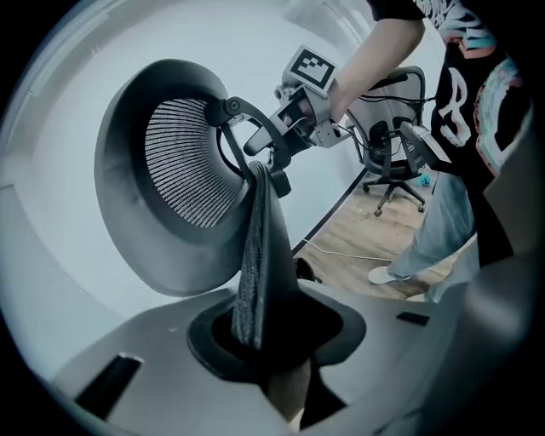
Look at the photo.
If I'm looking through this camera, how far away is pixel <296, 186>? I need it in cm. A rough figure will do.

102 centimeters

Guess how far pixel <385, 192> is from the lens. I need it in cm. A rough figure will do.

89 centimeters

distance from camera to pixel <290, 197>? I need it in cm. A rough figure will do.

103 centimeters

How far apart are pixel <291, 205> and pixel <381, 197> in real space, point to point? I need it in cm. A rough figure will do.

88 centimeters

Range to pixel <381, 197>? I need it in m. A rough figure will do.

1.01 meters

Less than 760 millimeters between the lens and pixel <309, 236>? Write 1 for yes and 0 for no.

0

